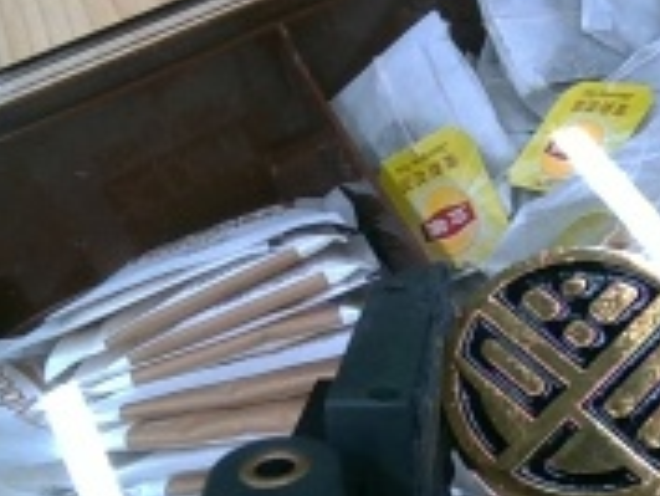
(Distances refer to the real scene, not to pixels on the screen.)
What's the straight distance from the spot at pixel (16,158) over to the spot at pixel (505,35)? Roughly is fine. 115mm
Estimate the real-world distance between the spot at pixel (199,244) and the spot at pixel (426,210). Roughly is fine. 53mm
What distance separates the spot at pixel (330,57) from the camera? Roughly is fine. 208mm
